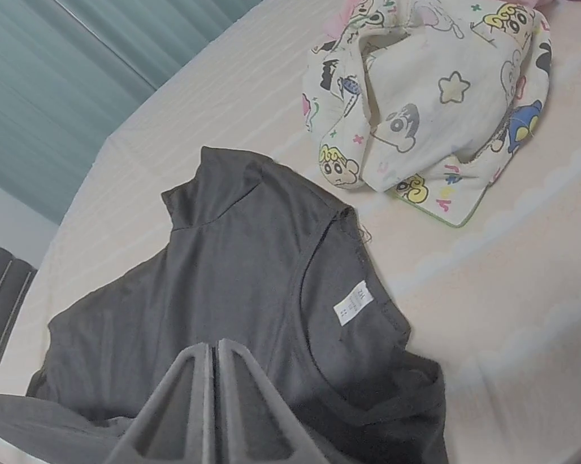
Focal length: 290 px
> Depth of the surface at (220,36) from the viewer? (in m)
Approx. 1.02 m.
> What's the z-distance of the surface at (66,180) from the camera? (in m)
Approx. 1.78 m.
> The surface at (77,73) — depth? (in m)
Approx. 1.24 m.
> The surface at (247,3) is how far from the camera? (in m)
Approx. 1.23 m.
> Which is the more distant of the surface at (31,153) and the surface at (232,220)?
The surface at (31,153).
